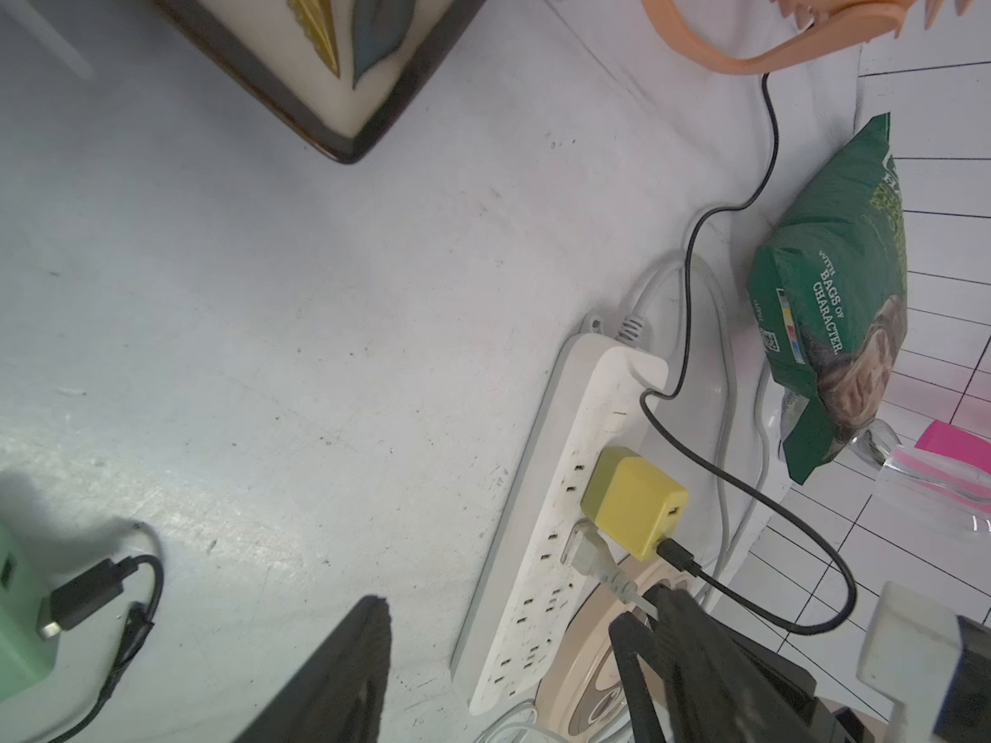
Tell the distance of the fingers tips to the yellow plug block. No need to be exact.
=> approximately 16 cm
Estimate the distance between the fingertips and the power strip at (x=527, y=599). No need to be exact.
=> approximately 19 cm
